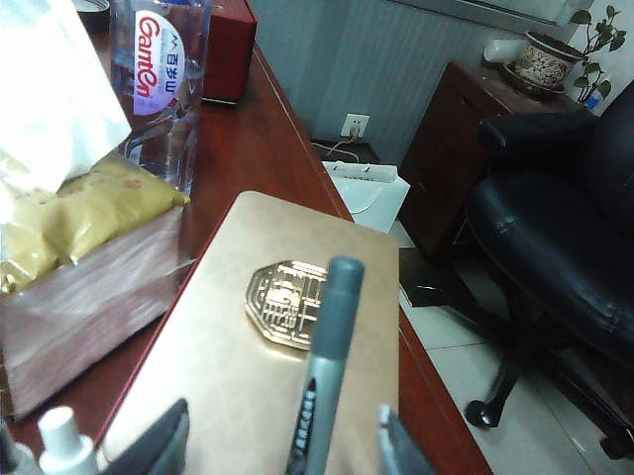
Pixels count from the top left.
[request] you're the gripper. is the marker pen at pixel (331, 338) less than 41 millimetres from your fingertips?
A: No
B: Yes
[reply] B
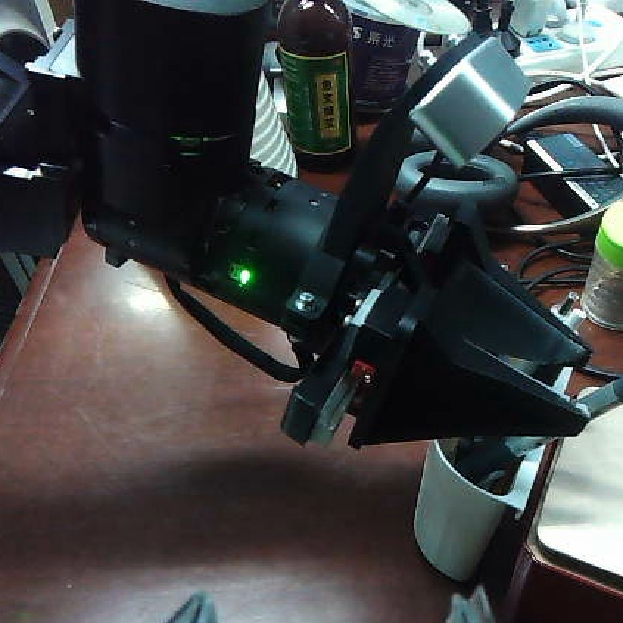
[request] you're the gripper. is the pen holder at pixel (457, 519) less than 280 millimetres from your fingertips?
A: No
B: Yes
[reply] B
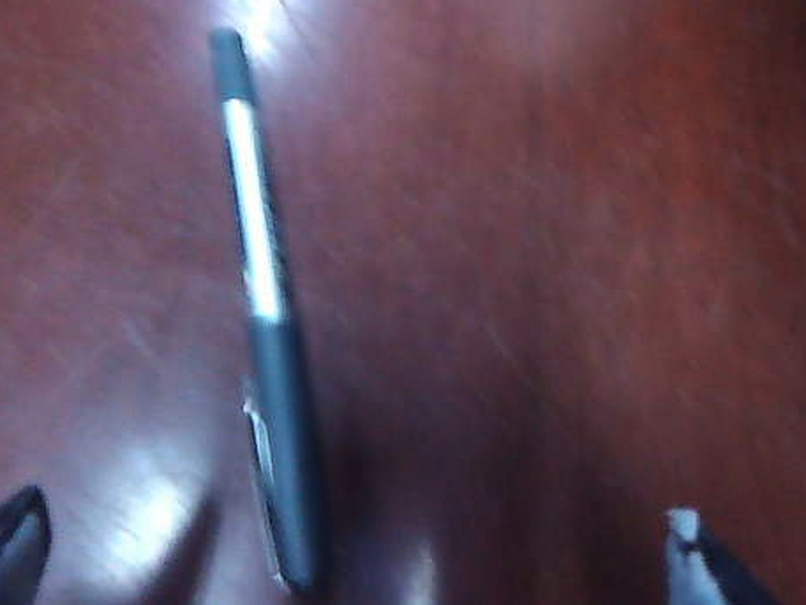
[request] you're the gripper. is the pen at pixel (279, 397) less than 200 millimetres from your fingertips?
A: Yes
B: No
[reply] A
